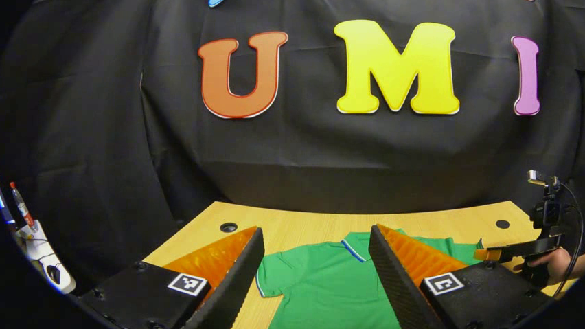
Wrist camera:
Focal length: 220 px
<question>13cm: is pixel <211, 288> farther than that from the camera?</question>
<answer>No</answer>
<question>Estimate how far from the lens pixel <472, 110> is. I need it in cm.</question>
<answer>I'd say 44.3cm.</answer>
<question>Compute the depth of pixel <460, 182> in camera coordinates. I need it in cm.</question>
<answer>Approximately 52.3cm.</answer>
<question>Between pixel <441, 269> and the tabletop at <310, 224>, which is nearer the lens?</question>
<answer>Closer: pixel <441, 269></answer>
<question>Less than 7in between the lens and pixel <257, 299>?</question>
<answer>No</answer>
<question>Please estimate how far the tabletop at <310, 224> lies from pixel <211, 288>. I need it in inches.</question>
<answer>About 21.7in.</answer>
